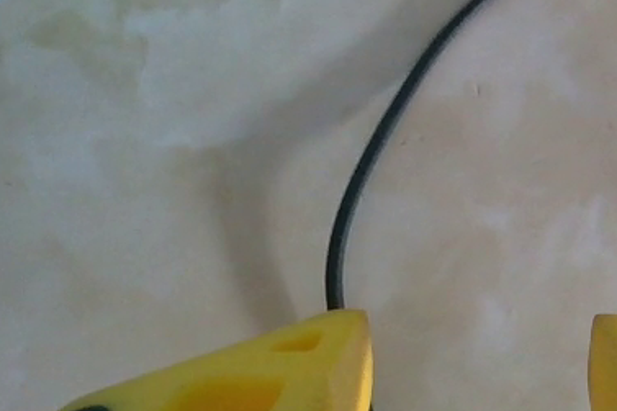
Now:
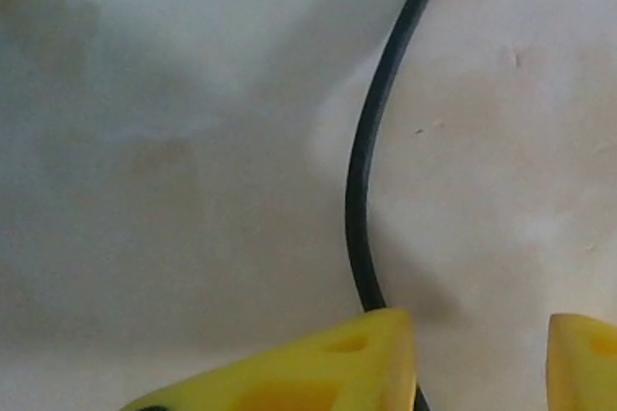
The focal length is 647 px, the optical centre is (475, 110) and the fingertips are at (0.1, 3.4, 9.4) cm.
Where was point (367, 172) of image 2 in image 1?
[364, 184]
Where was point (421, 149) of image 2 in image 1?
[404, 157]
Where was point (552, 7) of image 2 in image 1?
[504, 51]
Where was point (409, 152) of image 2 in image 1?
[395, 158]
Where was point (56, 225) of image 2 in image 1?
[109, 213]
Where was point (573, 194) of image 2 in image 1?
[519, 192]
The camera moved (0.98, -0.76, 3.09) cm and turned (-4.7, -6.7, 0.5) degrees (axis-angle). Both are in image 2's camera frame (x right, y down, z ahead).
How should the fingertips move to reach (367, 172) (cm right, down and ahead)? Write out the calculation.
Same point in image 1: (364, 184)
Lens distortion: small
With the camera's turn undone = (364, 184) rotated by (4.7, 6.7, -0.5) degrees = (442, 131)
Parallax in x = 442 - 367 = 75 px
Pixels from centre = 442 - 475 = -33 px
Depth = (focal length * move right - pixels from centre * move ahead) / parallax = (647 * 0.98 - (-33) * 3.09) / 75 = (634.06 - (-101.97)) / 75 = 736.03 / 75 = 9.8 cm
Right of the camera = (x - centre x) * depth / focal length = (367 - 475) * 9.8 / 647 = -1.6 cm
Down from the camera = (y - centre y) * depth / focal length = (172 - 110) * 9.8 / 647 = 0.9 cm
Offset = (right, down, depth) - fingertips = (-1.6, 0.9, 9.8) - (0.1, 3.4, 9.4) = (-1.7, -2.5, 0.4) cm
Would closing now pinch that exact spot? no
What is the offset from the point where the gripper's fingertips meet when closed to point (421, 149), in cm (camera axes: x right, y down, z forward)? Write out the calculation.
Same point in image 1: (404, 157)
Lens distortion: small
With the camera's turn undone = (404, 157) rotated by (4.7, 6.7, -0.5) degrees = (480, 104)
Parallax in x = 480 - 421 = 59 px
Pixels from centre = 480 - 475 = 5 px
Depth = (focal length * move right - pixels from centre * move ahead) / parallax = (647 * 0.98 - 5 * 3.09) / 59 = (634.06 - 15.45) / 59 = 618.61 / 59 = 10.5 cm
Right of the camera = (x - centre x) * depth / focal length = (421 - 475) * 10.5 / 647 = -0.9 cm
Down from the camera = (y - centre y) * depth / focal length = (149 - 110) * 10.5 / 647 = 0.6 cm
Offset = (right, down, depth) - fingertips = (-0.9, 0.6, 10.5) - (0.1, 3.4, 9.4) = (-1.0, -2.8, 1.1) cm
Would closing now pinch that exact spot? no
